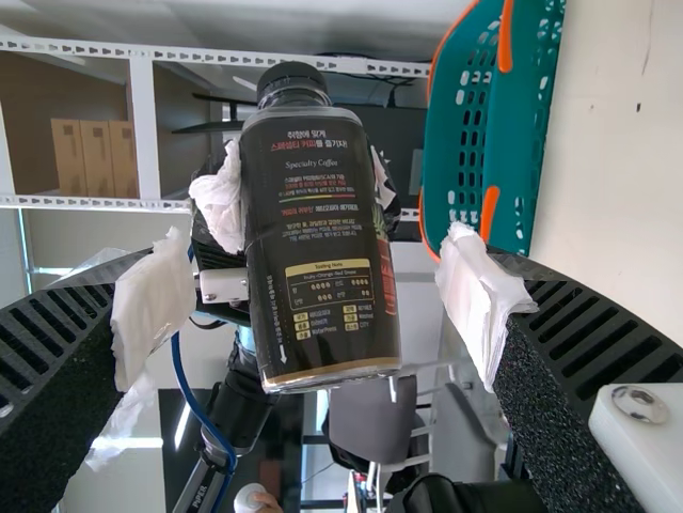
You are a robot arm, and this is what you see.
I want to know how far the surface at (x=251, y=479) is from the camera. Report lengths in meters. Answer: 2.929 m
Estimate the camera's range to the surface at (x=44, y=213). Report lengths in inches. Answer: 92.9 in
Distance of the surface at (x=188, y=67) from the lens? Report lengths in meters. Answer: 1.297 m
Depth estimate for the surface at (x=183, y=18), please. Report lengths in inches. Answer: 43.4 in
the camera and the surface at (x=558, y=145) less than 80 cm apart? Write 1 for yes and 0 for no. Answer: 1
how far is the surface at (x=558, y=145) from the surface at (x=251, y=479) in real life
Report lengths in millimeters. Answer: 3127 mm
